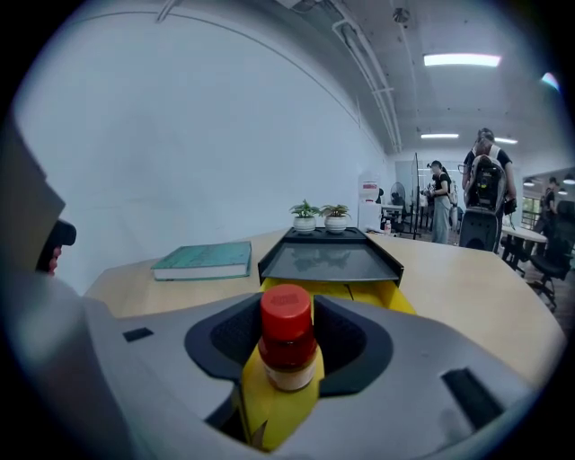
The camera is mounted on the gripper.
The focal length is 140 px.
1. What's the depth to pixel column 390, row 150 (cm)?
I'd estimate 364.5 cm.
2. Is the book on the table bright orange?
No, the book's cover is green.
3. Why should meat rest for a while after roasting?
Resting lets the juices settle back into the meat, so fewer run out when it is cut.
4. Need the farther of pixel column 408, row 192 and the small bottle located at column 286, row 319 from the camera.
The farther one is pixel column 408, row 192.
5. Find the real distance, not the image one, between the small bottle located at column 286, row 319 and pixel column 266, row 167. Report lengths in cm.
About 76.5 cm, straight-line.
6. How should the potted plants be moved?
Hold the pots, keep them upright.
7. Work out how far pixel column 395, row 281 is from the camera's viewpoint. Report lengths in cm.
That's 15.7 cm.
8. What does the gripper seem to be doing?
It seems to be picking up or moving a small bottle near a dark tray on the table.
